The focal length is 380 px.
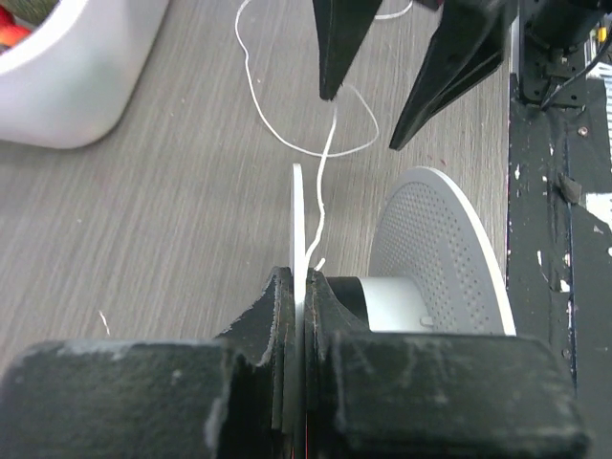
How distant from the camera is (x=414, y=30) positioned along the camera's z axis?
0.463 metres

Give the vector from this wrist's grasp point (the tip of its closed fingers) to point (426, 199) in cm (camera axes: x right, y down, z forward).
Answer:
(6.1, -3.4, 3.2)

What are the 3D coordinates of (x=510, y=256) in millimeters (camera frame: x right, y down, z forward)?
(201, 25, 369)

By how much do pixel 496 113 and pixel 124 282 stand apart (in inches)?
17.27

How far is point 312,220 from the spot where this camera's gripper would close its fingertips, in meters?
0.237

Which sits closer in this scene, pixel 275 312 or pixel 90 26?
pixel 275 312

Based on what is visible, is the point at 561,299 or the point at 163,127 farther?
the point at 163,127

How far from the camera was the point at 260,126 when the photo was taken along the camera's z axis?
42.1 cm

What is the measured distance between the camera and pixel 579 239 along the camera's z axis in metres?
0.370

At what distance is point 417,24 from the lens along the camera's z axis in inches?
18.32

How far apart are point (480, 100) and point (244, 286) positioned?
1.101ft

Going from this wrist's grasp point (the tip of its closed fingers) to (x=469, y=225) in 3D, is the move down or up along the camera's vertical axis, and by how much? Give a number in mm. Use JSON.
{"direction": "up", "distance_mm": 21}

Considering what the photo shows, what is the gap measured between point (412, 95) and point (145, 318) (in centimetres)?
30.4

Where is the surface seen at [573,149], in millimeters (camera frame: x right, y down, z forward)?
(289, -89, 402)

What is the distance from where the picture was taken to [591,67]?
0.424 metres

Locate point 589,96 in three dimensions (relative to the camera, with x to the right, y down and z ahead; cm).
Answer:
(32.3, -15.5, 42.4)

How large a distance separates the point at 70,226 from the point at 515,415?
444mm

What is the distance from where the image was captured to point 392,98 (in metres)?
0.431

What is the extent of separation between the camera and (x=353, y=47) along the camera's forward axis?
0.802ft

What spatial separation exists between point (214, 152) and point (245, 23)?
7.36 inches

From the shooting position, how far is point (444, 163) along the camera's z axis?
40.3 centimetres

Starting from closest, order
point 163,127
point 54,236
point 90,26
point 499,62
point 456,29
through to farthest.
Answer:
point 456,29
point 499,62
point 90,26
point 54,236
point 163,127

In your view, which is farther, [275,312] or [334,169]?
[334,169]

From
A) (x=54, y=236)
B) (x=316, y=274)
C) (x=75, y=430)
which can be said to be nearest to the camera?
(x=75, y=430)

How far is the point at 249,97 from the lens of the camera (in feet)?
1.425

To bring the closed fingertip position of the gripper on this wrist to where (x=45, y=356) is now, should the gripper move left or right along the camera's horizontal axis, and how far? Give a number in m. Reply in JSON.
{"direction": "left", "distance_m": 0.020}

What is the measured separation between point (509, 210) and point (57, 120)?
1.497 ft
